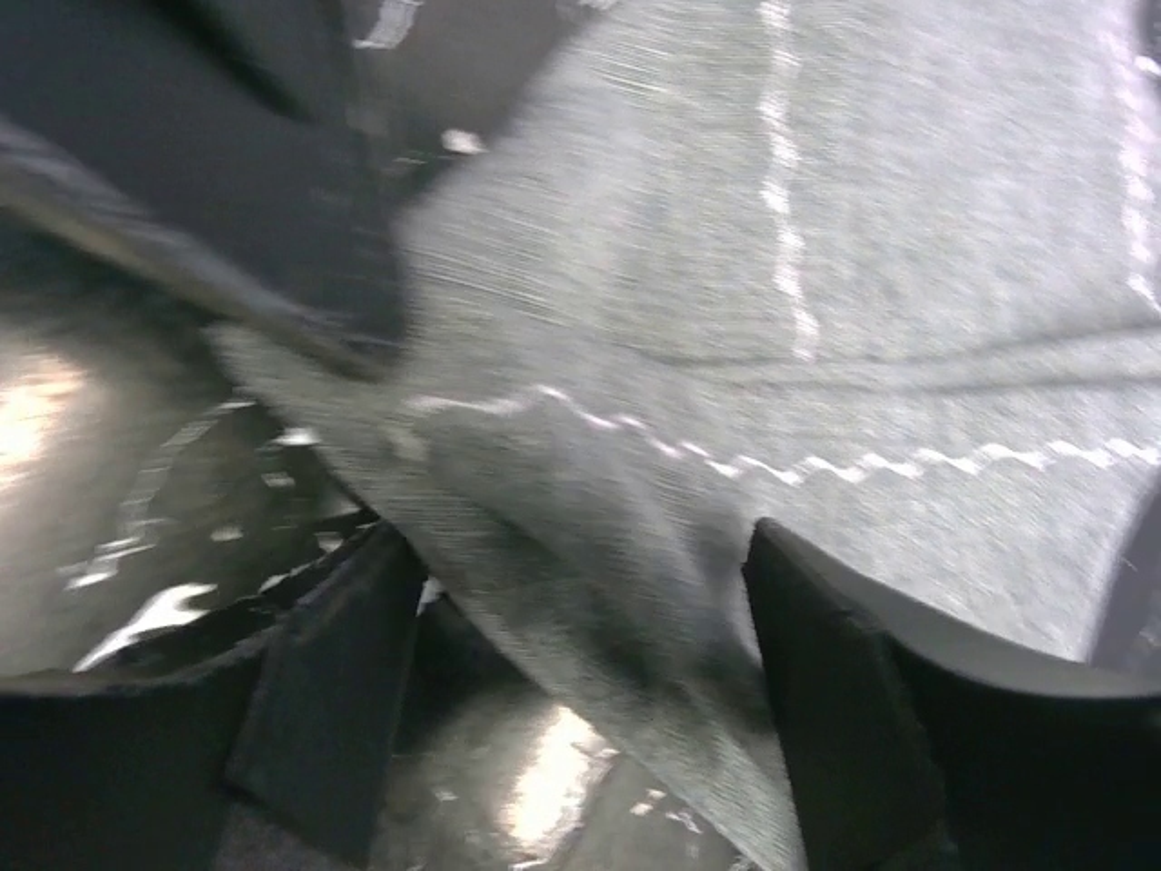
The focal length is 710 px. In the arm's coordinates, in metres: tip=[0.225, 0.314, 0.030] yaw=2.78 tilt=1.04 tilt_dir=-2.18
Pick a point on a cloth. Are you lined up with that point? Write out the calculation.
Cloth: pixel (804, 264)
Spot straight below the gripper: (576, 535)
Offset right in the image ~ 0.067 m
Offset up in the image ~ 0.070 m
Image right, in the arm's axes = (cos(yaw), sin(yaw)) = (cos(2.78), sin(2.78)) = (-0.935, 0.354)
Image up, in the arm's axes = (-sin(yaw), cos(yaw)) = (-0.354, -0.935)
Move = offset right * image right + offset up * image up = 0.067 * (-0.935, 0.354) + 0.070 * (-0.354, -0.935) = (-0.087, -0.042) m
New position = tip + move = (0.225, 0.314) + (-0.087, -0.042) = (0.138, 0.272) m
Distance to move = sqrt((-0.087)**2 + (-0.042)**2) = 0.097 m
Lined up (within 0.02 m)? 0.097 >= 0.02, so no
